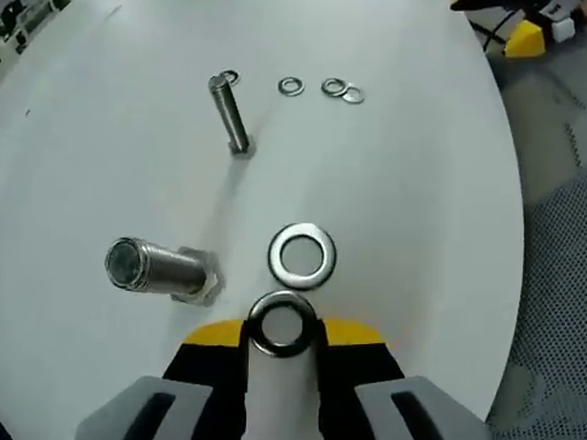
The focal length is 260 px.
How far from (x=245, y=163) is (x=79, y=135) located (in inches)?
7.03

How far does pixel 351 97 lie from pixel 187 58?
0.499 ft

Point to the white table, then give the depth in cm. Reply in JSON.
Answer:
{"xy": [397, 192], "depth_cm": 14.7}

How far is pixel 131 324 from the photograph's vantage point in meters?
0.13

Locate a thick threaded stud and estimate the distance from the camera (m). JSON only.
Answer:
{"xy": [157, 267], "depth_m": 0.081}

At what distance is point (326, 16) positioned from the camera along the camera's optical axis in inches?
7.85

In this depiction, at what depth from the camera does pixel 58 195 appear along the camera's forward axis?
6.04 inches

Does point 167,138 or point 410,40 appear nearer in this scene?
point 167,138

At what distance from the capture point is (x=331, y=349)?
0.268ft

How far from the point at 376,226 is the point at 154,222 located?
0.443ft

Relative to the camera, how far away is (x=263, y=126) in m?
0.16

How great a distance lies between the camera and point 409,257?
0.14 metres

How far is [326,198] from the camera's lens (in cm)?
14.7

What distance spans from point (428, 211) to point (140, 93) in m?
0.25

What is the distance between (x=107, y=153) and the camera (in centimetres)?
16.2

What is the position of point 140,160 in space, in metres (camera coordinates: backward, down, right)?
(-0.158, -0.042, -0.110)

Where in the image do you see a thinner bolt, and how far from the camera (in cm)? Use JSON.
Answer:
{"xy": [231, 114], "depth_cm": 11.6}

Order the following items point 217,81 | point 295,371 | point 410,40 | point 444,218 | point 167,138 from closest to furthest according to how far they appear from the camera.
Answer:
point 217,81, point 295,371, point 444,218, point 167,138, point 410,40

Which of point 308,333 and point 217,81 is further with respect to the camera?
point 308,333

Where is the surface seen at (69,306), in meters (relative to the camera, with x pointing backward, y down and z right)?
(-0.129, 0.068, -0.165)
